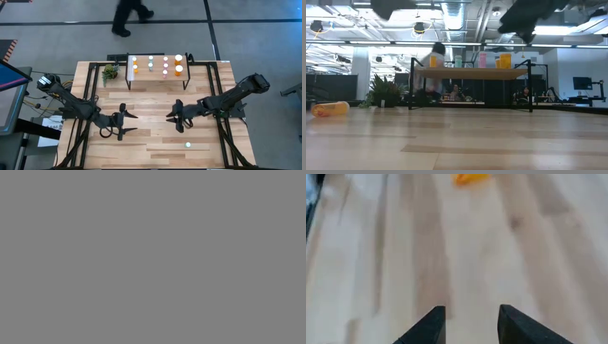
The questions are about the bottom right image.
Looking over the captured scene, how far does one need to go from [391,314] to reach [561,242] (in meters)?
0.221

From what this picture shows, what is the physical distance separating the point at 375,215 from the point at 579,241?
30.7 centimetres

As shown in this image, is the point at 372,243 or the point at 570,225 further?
the point at 372,243

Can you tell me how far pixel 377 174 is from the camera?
51.3 centimetres

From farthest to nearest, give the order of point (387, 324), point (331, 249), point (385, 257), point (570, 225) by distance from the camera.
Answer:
point (331, 249) > point (385, 257) > point (570, 225) > point (387, 324)

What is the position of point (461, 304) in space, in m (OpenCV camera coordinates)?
(0.005, 0.053, 0.308)

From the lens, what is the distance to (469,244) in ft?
1.178

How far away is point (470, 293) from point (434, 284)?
0.156 feet

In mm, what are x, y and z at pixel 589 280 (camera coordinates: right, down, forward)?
(140, 23, 290)

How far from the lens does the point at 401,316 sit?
12.48 inches

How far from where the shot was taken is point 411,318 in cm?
31.2

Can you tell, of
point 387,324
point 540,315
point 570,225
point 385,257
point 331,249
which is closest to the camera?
point 540,315

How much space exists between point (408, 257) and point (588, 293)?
0.739ft

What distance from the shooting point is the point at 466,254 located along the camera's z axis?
13.77 inches

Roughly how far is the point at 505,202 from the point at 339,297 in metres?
0.264

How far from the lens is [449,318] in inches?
11.87

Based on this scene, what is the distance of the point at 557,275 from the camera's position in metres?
0.302

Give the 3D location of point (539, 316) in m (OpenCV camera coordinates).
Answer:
(0.085, 0.060, 0.279)

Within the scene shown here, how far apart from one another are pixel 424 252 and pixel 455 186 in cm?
13.1

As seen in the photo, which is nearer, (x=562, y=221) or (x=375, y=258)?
(x=562, y=221)

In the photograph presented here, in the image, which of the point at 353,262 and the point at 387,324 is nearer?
the point at 387,324

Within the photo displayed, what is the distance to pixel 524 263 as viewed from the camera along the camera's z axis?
0.322 metres

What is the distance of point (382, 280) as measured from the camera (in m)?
0.357
